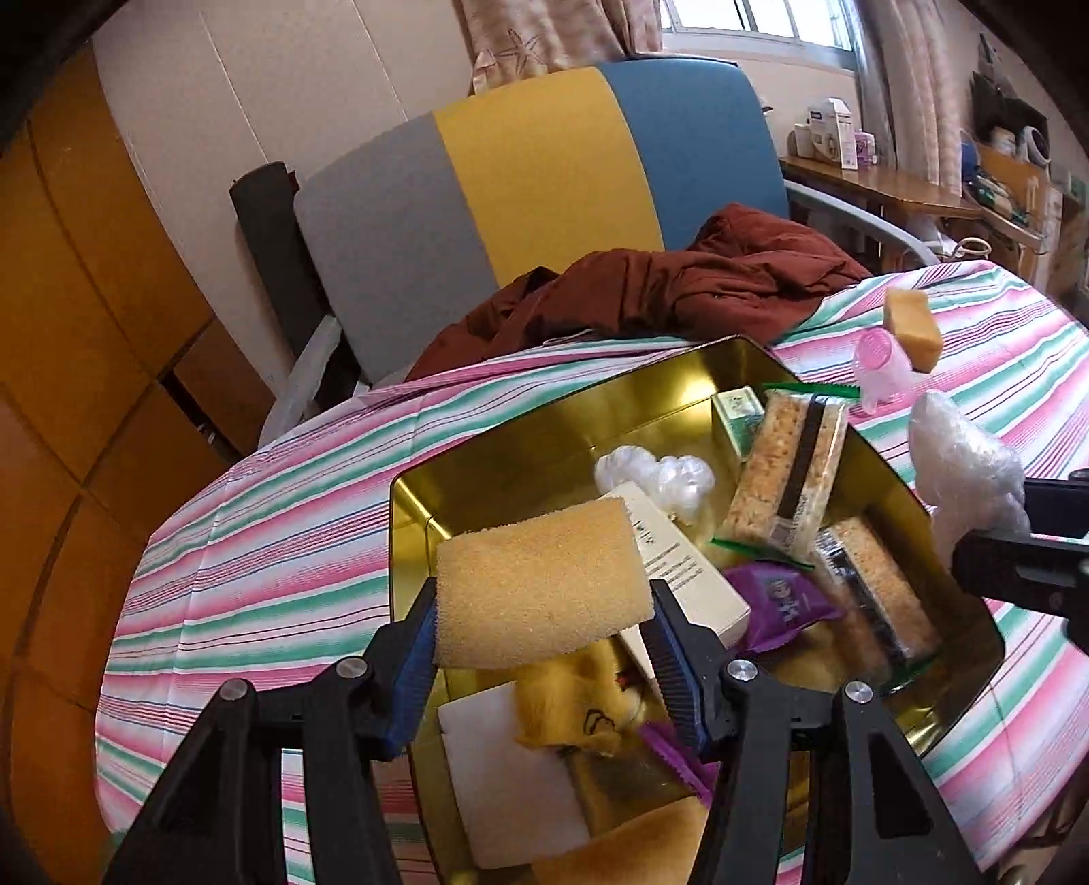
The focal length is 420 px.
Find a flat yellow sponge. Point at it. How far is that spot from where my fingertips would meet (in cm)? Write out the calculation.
Where the fingertips would meet: pixel (541, 585), depth ≈ 13.1 cm
Flat yellow sponge: pixel (540, 589), depth ≈ 9.2 cm
Forward = object depth − fingertip depth = 9.2 − 13.1 = -3.9 cm
Right of the fingertips ≈ 0.0 cm
Down from the fingertips ≈ -0.9 cm
Total distance = √(forward² + right² + down²) = √((-3.9)² + 0.0² + (-0.9)²) = 4.0 cm
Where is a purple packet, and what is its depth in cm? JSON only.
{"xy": [783, 598], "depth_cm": 16.3}
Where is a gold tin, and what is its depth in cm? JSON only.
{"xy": [477, 476], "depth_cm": 29.8}
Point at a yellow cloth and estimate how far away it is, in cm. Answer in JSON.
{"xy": [584, 701], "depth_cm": 14.8}
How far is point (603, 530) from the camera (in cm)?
9.8
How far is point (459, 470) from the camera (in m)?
0.29
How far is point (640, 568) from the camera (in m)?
0.09
